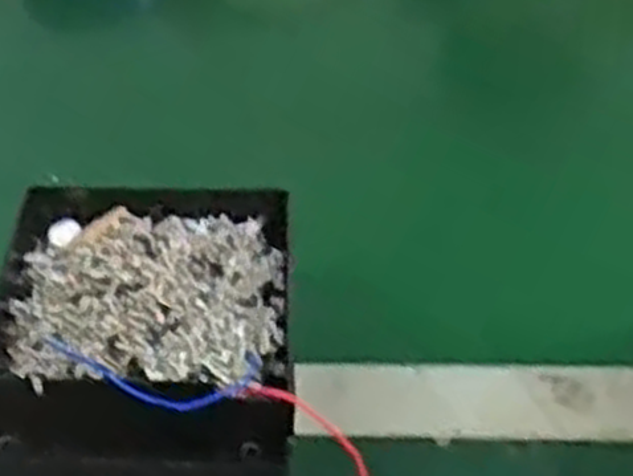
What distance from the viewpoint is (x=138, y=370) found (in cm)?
39.0

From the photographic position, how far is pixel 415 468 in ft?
1.447

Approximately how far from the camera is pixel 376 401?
0.463m

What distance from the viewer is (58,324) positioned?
41.0 cm

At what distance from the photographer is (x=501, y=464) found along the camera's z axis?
45.1cm

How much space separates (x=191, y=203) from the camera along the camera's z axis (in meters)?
0.475

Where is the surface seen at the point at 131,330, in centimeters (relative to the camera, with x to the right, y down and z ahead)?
(-7.1, 3.6, 40.3)

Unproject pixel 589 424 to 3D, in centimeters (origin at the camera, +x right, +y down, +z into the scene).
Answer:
(11.5, 8.0, 47.1)

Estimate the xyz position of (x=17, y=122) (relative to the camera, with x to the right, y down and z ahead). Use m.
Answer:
(-0.270, -0.104, 0.934)

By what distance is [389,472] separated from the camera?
0.437 meters

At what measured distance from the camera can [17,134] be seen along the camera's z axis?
37.02 inches

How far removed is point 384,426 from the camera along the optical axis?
454mm
